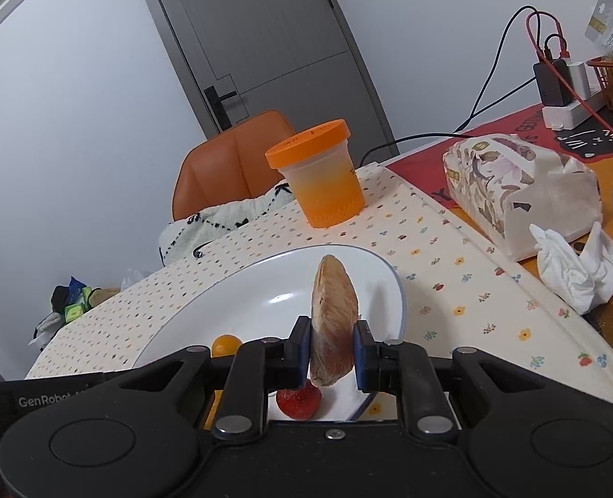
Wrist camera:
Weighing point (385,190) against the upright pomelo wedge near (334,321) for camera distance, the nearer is the upright pomelo wedge near (334,321).
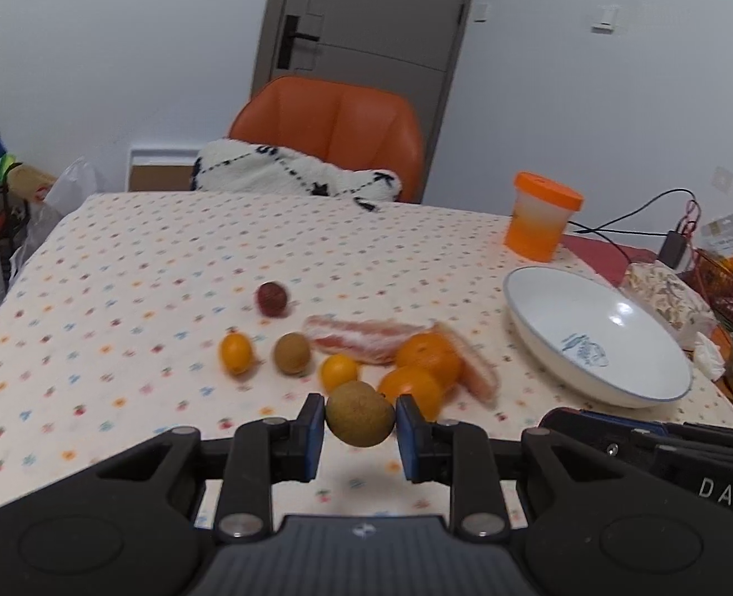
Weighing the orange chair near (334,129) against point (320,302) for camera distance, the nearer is point (320,302).
